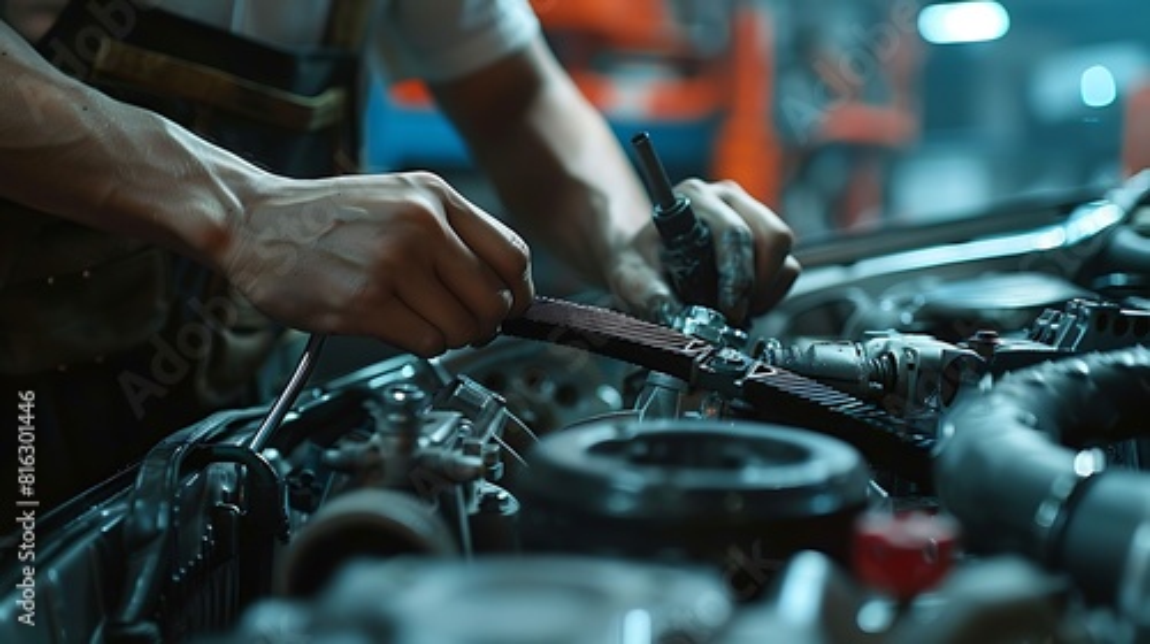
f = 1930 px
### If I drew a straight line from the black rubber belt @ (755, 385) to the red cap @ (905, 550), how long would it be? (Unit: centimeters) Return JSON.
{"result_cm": 23.9}

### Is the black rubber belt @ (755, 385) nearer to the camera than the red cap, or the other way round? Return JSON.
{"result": "red cap"}

